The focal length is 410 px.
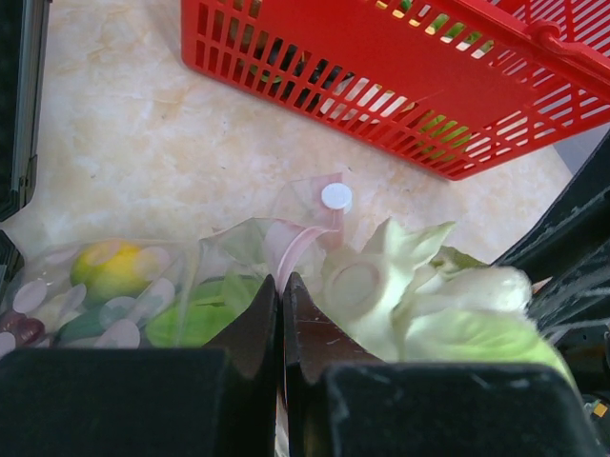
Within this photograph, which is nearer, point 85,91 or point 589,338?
point 85,91

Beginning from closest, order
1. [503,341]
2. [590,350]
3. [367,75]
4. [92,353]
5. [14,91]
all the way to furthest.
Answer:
[92,353]
[503,341]
[14,91]
[367,75]
[590,350]

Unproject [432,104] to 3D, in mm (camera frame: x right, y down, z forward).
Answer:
(127, -125, 420)

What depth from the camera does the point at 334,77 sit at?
0.434m

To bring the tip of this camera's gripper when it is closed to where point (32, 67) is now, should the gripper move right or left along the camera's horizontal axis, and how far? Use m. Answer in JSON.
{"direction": "left", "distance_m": 0.185}

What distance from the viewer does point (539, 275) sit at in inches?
6.89

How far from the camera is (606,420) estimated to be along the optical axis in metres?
0.529

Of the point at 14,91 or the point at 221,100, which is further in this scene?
the point at 221,100

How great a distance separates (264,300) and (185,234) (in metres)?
0.309

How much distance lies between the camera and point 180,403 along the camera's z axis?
31 millimetres

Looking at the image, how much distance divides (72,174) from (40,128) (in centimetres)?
5.7

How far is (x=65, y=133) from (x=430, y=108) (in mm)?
366

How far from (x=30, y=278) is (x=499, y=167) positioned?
0.597 m

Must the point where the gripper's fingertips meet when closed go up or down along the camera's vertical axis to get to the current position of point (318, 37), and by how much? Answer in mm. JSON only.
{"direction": "up", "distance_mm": 192}

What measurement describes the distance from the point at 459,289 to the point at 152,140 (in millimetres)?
360

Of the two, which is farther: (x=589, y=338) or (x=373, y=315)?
(x=589, y=338)

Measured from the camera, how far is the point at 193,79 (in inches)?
18.29

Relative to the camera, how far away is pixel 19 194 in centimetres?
29.4

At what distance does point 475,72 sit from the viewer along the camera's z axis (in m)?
0.368

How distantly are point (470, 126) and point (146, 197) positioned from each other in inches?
13.43

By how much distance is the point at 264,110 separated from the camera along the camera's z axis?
487 millimetres

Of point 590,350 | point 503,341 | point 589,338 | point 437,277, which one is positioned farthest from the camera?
point 589,338

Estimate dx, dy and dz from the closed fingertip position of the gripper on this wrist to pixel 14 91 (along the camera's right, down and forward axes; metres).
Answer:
(-0.199, -0.117, 0.131)

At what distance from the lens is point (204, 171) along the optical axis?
0.433m

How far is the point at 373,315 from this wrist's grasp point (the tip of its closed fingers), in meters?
0.034

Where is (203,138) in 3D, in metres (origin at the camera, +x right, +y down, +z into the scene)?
(-0.111, -0.098, 0.445)

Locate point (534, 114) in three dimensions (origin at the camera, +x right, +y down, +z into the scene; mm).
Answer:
(219, -109, 403)
